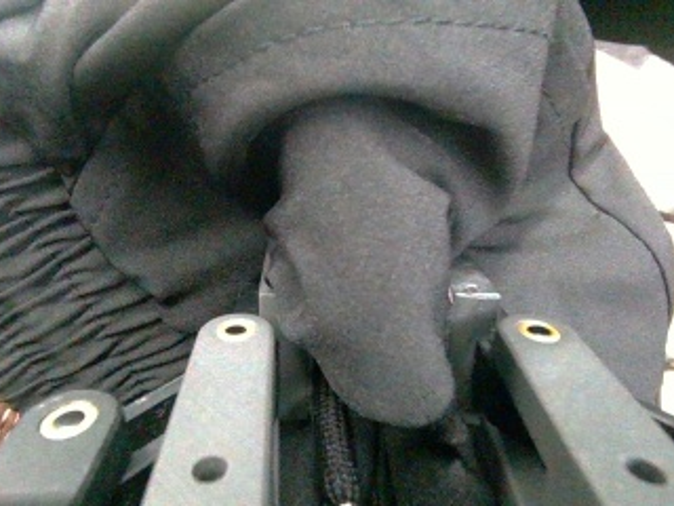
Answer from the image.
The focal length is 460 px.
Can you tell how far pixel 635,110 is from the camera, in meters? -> 0.551 meters
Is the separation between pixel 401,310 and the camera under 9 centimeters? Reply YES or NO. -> YES
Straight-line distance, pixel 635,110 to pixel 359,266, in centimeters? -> 61.4 centimeters
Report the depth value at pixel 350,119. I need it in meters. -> 0.077 meters
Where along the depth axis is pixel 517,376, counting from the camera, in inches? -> 2.7 inches
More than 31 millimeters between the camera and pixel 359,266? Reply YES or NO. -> YES
